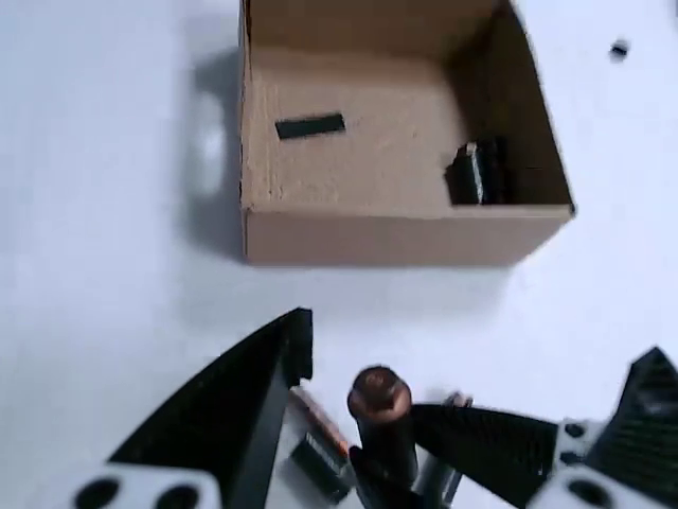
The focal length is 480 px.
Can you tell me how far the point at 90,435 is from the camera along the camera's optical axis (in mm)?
244

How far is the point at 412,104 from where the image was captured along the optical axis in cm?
39.2

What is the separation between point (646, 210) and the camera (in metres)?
0.386

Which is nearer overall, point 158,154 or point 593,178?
point 158,154

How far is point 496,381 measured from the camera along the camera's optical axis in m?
0.297

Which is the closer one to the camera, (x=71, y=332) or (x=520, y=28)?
(x=71, y=332)

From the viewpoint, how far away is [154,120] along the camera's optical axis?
343 millimetres

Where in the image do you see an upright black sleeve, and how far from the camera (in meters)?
[386, 450], 0.156 meters

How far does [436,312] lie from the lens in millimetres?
311

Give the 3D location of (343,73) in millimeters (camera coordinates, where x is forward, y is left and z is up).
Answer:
(392, -4, 147)

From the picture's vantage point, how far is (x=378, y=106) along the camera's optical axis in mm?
385

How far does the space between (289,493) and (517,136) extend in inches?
11.19

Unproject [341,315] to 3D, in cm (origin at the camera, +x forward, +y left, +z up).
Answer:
(29.9, -0.1, -3.8)

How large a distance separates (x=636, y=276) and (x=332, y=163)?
23.9cm

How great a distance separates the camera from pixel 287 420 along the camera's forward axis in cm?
26.5

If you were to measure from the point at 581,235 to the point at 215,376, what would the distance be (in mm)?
335

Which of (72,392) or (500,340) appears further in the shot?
(500,340)

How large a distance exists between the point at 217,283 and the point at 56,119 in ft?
0.547
